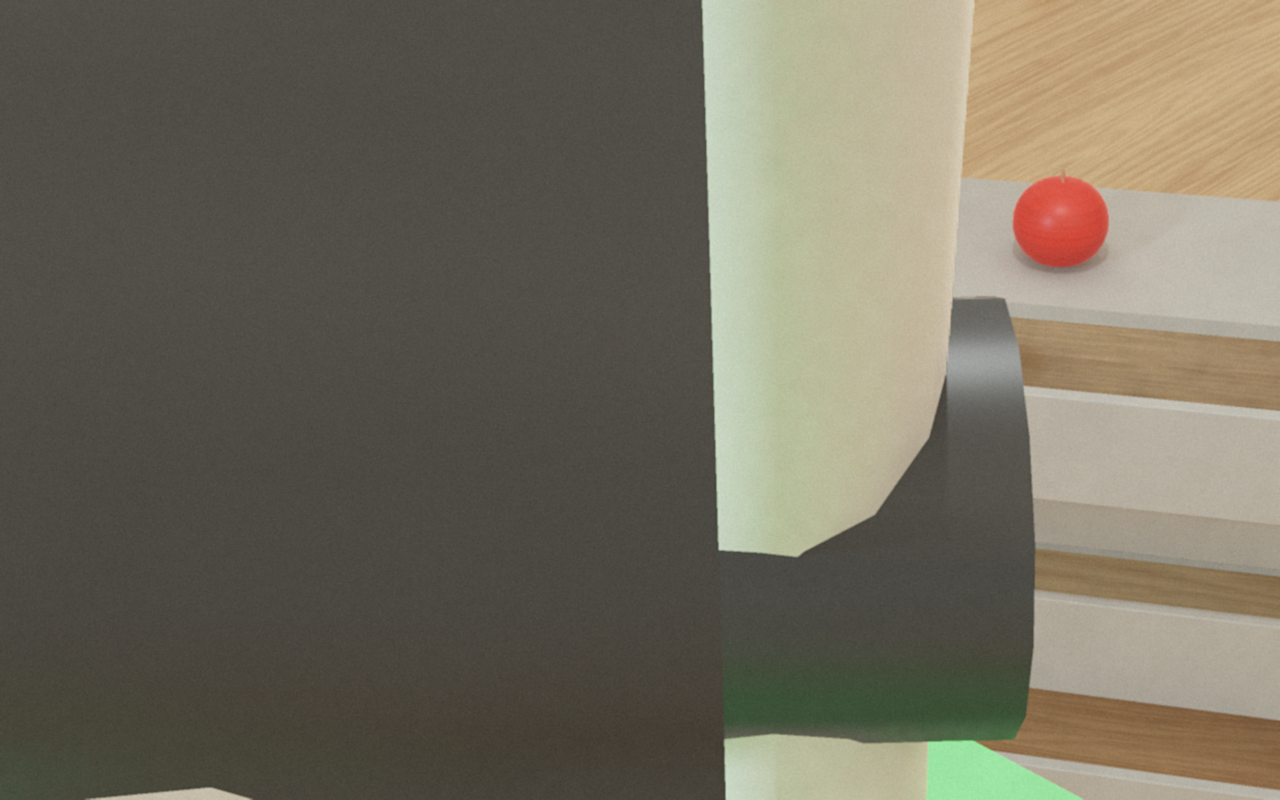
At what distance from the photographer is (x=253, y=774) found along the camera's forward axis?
14.9cm

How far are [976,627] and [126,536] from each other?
25.2 centimetres

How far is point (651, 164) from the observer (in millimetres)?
141

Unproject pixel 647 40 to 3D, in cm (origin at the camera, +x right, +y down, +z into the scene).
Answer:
(0.0, -2.3, 14.6)

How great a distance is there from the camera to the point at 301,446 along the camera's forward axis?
0.457 feet

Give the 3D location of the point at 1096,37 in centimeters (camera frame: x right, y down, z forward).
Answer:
(71.2, -56.5, 353.2)

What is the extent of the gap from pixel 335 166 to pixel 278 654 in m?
0.03

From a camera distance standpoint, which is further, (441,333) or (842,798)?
(842,798)

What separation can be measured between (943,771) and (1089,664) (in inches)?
45.17

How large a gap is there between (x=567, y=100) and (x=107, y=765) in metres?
0.05

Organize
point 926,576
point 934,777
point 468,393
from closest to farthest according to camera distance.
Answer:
point 468,393, point 926,576, point 934,777

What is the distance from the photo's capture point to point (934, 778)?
0.64 metres

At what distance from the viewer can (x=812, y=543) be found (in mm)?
371

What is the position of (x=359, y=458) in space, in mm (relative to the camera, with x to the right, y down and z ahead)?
(-17, 4, 139)

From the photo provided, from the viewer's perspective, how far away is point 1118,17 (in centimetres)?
360.1

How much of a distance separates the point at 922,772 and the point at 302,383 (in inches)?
12.13

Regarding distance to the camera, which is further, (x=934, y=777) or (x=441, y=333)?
(x=934, y=777)

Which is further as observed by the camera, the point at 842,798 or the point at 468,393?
the point at 842,798

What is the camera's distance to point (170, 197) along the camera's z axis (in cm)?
14.2

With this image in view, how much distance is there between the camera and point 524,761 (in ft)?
0.48

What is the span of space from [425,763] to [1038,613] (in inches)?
64.36

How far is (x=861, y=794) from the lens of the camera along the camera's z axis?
41.1 cm

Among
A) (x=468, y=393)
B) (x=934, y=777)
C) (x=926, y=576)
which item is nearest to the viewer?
(x=468, y=393)
